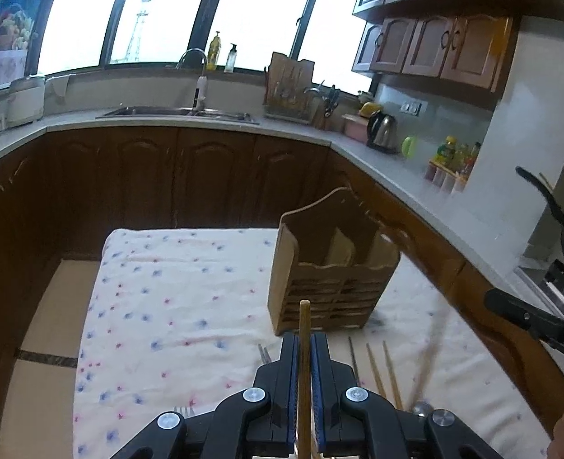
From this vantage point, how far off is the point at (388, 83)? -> 1.77 m
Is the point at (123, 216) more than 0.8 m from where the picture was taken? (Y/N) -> Y
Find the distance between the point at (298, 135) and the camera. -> 1.28 m
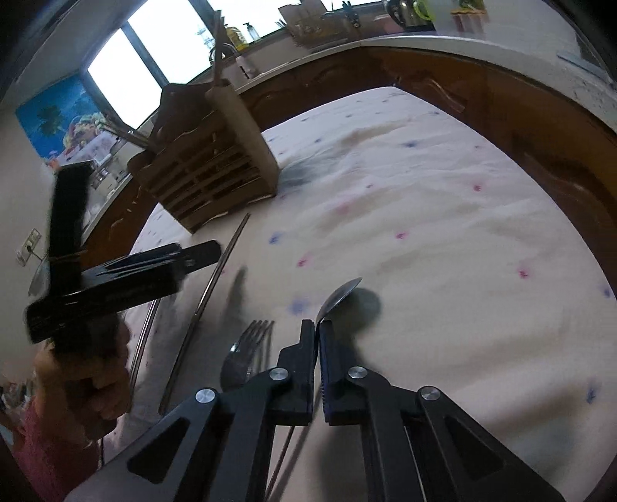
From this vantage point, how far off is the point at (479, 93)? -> 0.21 m
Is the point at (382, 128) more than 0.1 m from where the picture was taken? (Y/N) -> Y
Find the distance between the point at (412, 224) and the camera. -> 0.16 m
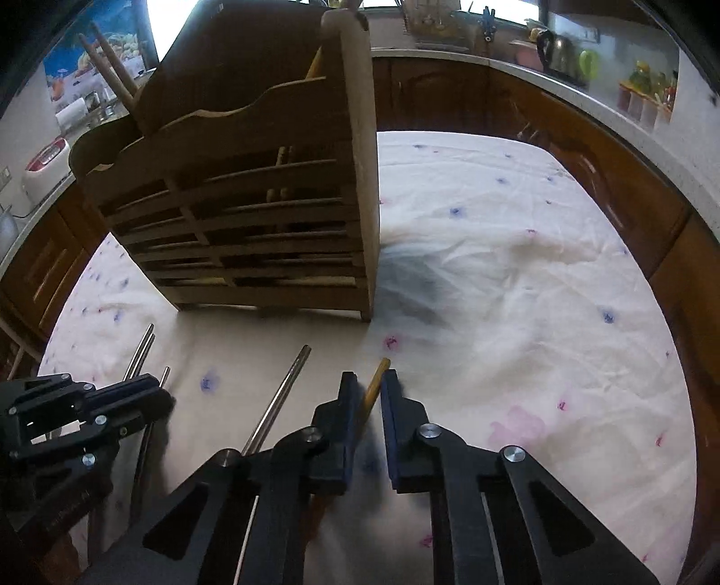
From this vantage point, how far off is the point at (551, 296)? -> 0.14 m
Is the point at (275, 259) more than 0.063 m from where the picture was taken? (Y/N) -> Y
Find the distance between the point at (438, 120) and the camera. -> 0.88 m
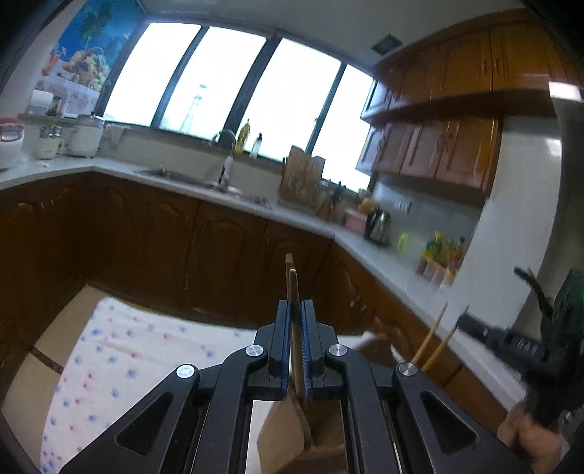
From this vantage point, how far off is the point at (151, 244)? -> 0.98 m
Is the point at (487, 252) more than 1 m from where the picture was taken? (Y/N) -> N
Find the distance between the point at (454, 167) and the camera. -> 0.79 m
